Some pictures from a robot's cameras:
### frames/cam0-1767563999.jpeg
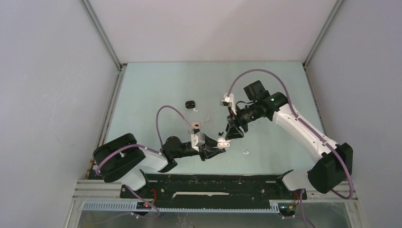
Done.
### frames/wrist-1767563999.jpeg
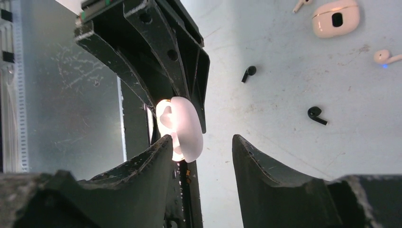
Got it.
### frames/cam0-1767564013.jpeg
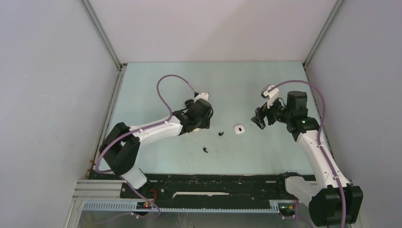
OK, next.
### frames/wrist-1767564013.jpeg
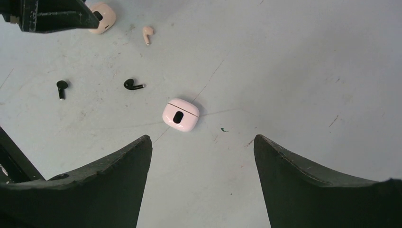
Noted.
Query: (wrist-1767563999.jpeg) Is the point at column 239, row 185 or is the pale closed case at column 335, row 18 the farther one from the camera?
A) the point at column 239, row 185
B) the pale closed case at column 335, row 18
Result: B
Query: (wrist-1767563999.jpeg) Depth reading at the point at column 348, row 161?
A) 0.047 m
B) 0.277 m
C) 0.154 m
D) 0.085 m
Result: B
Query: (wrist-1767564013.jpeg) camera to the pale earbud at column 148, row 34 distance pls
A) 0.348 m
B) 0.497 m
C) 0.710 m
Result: A
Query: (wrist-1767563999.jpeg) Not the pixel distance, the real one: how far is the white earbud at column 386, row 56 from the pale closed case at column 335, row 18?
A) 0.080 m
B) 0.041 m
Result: A
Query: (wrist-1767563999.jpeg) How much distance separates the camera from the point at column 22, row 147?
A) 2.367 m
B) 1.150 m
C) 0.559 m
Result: C
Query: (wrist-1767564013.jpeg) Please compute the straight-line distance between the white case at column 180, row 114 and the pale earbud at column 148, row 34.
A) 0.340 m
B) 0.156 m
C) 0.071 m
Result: B
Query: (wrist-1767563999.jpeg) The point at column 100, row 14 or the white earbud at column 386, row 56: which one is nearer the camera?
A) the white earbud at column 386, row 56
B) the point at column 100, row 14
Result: B
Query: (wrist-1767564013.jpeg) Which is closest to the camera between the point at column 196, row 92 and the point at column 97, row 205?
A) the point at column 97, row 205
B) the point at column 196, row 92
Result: A
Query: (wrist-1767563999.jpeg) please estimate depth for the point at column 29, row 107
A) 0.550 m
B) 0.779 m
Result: A
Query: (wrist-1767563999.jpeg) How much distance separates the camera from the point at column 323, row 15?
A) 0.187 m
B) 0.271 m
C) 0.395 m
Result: B
